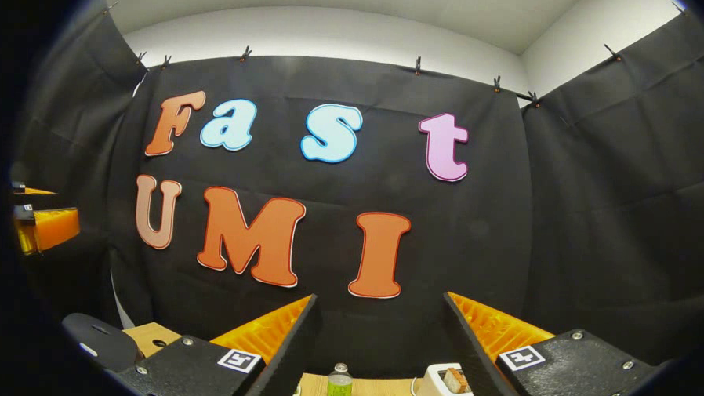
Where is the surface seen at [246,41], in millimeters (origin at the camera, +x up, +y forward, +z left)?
(1786, 1965, 1159)

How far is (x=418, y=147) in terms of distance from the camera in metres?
0.897

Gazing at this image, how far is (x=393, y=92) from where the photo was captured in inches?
38.37

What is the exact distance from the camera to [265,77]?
92.2 centimetres

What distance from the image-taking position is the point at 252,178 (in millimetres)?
799

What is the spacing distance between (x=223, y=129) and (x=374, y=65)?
29.04 inches

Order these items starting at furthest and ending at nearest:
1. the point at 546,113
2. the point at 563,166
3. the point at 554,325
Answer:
the point at 546,113 → the point at 563,166 → the point at 554,325

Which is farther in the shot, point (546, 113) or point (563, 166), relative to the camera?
point (546, 113)

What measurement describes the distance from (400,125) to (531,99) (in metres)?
0.907

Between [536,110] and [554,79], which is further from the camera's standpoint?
[554,79]

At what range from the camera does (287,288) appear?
0.745 metres

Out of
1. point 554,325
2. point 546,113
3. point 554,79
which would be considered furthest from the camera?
point 554,79

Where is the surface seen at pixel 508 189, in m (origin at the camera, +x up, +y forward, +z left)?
(0.032, 0.866, -0.620)

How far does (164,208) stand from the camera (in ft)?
2.411

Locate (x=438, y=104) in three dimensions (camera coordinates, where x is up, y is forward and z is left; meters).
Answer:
(0.459, 0.979, -0.370)

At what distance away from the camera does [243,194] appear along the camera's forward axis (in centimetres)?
78.1

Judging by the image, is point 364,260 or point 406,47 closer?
point 364,260

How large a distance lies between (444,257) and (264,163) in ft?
2.315

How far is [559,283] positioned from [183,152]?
1.472 m

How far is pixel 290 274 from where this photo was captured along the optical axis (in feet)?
2.467

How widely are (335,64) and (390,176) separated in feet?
2.120

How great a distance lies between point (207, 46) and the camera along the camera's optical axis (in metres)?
1.903

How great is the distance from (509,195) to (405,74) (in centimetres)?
76.7
